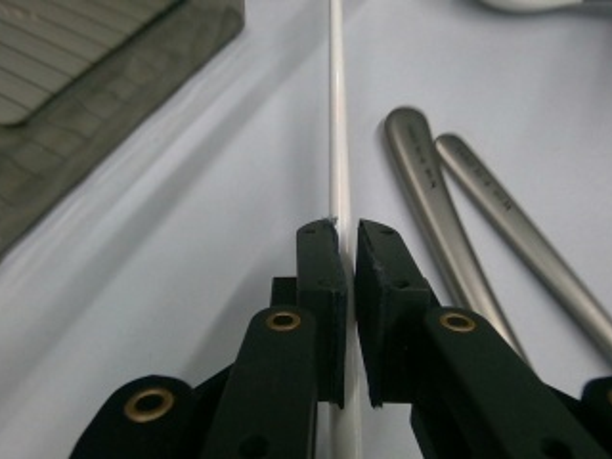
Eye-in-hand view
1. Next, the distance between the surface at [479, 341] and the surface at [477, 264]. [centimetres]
6.8 centimetres
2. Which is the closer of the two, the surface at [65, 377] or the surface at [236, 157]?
the surface at [65, 377]
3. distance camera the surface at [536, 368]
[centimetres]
11.7 centimetres
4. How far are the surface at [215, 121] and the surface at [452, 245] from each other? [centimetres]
9.5 centimetres
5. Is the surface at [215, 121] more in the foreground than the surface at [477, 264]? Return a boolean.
false
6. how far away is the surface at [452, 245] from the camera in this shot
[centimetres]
13.0 centimetres
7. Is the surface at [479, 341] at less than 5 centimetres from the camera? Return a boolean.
false
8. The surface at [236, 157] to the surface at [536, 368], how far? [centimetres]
11.5 centimetres
